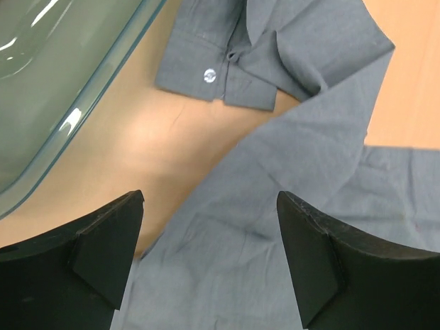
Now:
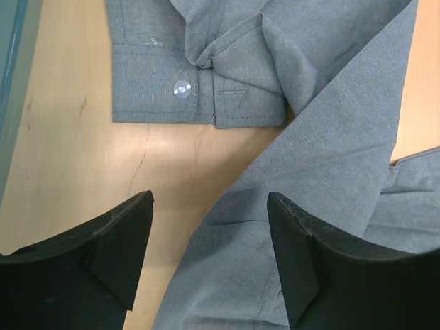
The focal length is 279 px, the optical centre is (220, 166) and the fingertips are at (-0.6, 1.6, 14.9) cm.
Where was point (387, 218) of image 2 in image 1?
[356, 180]
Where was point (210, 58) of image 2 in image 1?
[239, 56]
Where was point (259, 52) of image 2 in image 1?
[271, 56]
